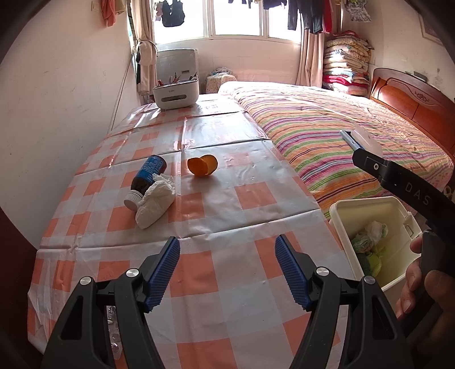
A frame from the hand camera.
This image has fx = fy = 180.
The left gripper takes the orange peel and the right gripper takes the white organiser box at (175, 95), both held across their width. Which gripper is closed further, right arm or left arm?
left arm
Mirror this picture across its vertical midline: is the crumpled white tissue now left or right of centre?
right
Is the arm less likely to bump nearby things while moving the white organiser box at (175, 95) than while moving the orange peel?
no
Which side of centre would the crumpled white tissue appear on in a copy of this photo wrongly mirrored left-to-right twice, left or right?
left
